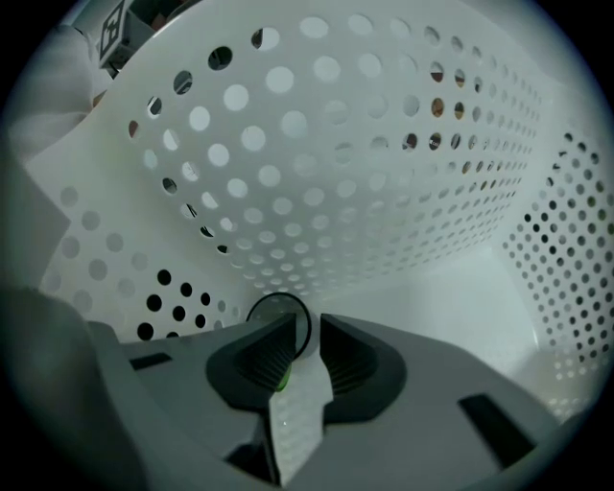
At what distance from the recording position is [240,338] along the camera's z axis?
66mm

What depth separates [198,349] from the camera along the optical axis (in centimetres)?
4.8
